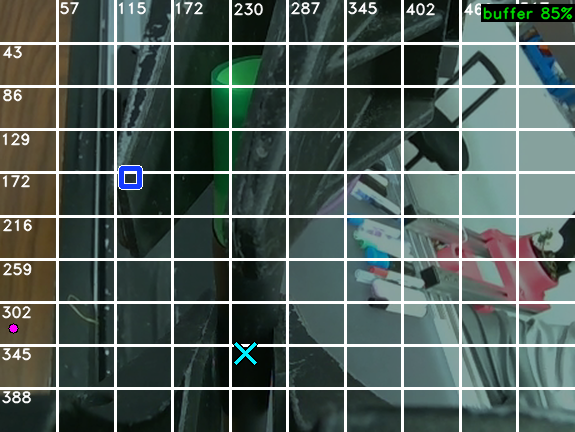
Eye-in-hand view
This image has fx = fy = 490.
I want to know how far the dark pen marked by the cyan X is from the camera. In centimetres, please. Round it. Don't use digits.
twelve centimetres
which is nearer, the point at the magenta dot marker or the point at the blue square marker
the point at the blue square marker
